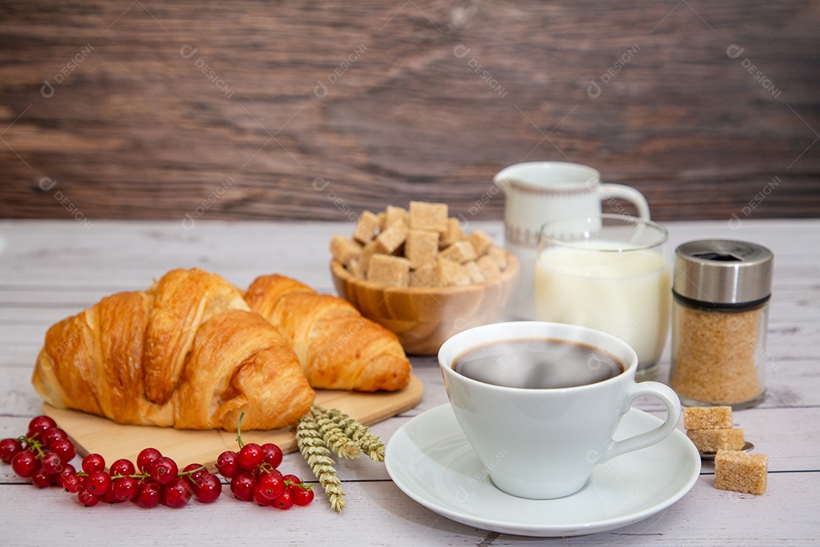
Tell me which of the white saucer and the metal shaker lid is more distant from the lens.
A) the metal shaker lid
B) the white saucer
A)
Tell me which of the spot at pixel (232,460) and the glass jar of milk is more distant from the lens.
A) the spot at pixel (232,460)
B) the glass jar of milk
B)
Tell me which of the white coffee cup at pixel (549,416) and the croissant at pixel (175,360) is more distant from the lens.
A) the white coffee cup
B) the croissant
B)
